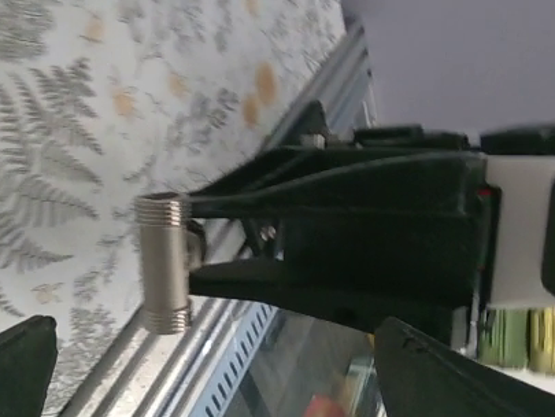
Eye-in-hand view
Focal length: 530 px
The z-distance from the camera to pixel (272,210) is 8.2 inches.
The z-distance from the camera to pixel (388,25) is 28.9 inches.
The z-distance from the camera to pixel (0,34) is 9.7 inches.
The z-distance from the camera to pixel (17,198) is 9.8 inches.
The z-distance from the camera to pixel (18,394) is 4.3 inches.
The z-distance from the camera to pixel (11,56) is 9.9 inches.
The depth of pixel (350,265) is 9.1 inches.
